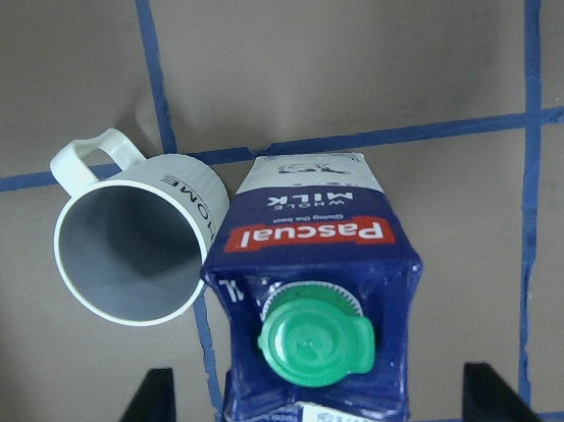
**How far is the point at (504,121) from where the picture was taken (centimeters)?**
31.1

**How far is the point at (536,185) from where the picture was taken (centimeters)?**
32.2

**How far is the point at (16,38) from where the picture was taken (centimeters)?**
31.4

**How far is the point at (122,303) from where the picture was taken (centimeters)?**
27.7

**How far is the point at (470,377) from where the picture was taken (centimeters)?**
14.0

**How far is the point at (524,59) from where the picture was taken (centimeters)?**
29.9

